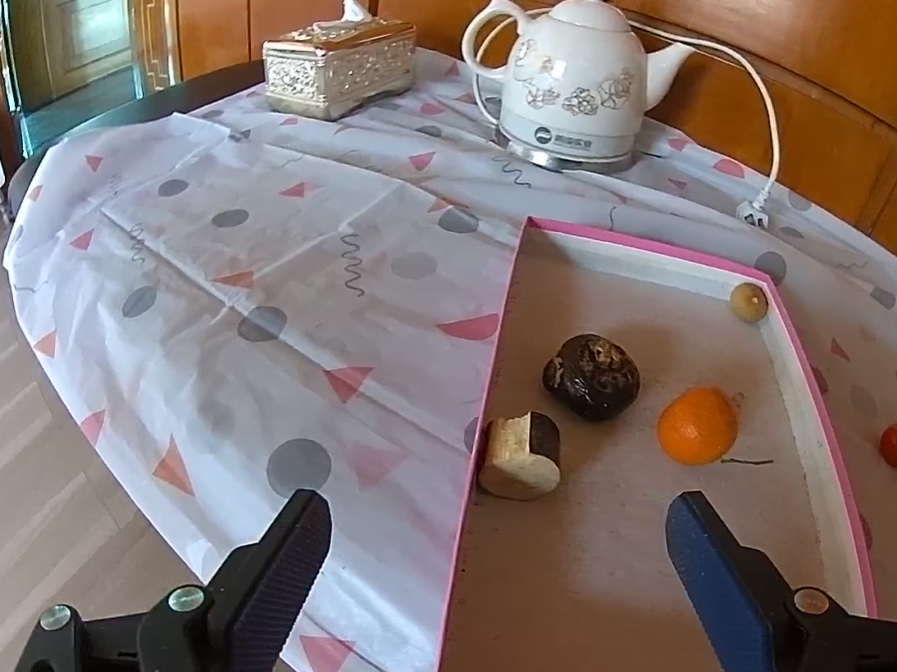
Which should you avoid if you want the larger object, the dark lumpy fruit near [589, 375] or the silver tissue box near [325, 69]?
the dark lumpy fruit
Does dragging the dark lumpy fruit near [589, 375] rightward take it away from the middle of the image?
yes
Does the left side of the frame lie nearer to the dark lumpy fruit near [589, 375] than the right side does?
no
